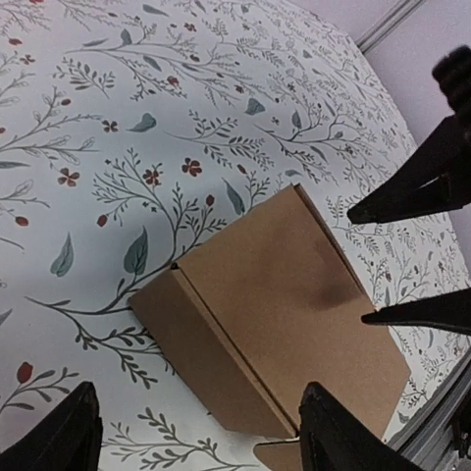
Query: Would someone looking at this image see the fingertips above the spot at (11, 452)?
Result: yep
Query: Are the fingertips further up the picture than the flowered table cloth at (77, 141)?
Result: nope
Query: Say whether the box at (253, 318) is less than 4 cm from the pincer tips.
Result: nope
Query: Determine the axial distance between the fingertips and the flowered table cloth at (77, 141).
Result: approximately 155 mm
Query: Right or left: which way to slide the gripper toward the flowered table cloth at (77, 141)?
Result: left
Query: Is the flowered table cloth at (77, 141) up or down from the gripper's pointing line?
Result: up
